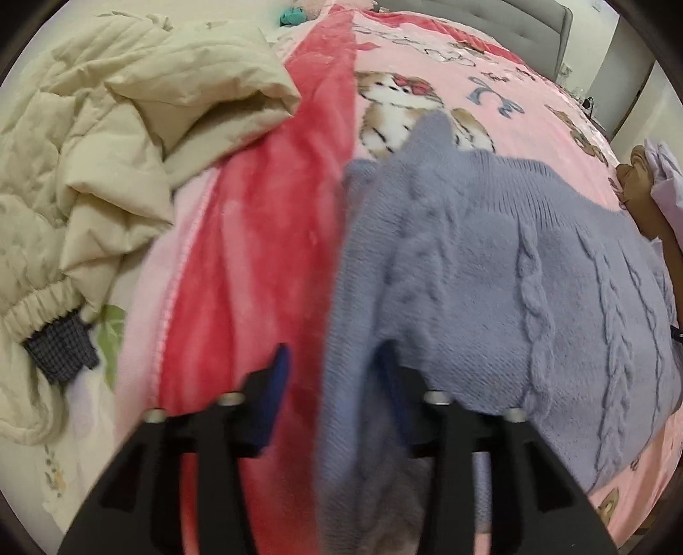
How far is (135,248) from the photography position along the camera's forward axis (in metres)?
0.158

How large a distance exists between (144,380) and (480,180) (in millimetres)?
255

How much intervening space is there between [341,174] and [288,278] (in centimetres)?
9.7

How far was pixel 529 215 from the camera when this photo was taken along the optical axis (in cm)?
13.8

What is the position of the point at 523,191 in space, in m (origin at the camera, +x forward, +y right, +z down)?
(0.144, 0.132, -0.069)

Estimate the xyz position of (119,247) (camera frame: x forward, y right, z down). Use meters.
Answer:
(0.145, -0.165, -0.030)

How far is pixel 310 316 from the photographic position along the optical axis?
0.152m

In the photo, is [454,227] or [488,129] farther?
[488,129]

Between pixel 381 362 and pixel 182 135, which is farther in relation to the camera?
pixel 182 135

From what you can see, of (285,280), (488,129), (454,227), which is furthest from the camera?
(488,129)

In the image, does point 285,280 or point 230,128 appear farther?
point 230,128

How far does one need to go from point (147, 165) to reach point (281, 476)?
241 millimetres

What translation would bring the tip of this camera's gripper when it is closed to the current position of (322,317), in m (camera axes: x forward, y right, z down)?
(0.021, -0.009, -0.017)

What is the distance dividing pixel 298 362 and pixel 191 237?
0.407ft

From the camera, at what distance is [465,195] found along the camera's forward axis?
14.0 centimetres

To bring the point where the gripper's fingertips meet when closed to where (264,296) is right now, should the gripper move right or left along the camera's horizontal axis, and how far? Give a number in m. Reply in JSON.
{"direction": "left", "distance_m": 0.044}

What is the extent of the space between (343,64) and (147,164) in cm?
33.9

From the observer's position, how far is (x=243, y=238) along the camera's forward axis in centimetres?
16.6

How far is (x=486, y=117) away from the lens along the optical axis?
285mm

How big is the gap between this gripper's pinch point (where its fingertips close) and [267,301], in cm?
5.3

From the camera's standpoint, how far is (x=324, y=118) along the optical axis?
0.229 meters

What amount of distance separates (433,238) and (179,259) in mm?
167

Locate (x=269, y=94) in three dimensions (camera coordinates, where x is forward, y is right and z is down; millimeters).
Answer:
(175, -59, -166)

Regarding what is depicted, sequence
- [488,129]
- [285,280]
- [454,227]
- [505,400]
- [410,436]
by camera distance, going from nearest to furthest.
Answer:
[410,436], [505,400], [454,227], [285,280], [488,129]

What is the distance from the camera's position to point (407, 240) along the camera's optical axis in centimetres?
12.7

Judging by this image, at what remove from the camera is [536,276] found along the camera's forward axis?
127 millimetres

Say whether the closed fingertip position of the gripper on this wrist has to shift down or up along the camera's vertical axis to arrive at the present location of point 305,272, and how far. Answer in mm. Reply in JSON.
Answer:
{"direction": "up", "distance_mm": 44}
